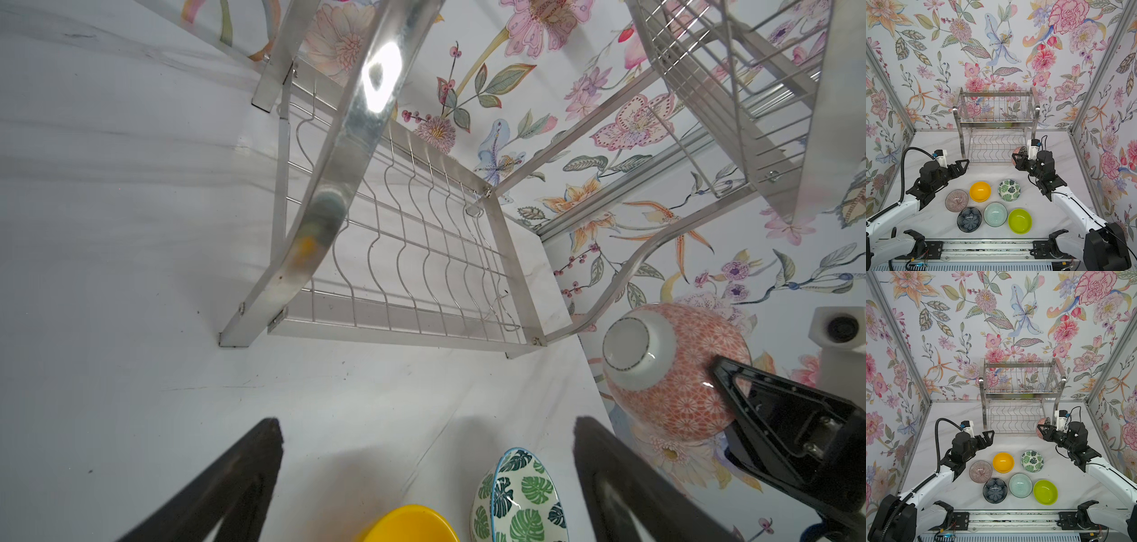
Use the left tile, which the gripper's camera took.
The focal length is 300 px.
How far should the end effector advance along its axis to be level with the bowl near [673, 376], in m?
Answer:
0.112
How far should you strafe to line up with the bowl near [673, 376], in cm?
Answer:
19.2 right
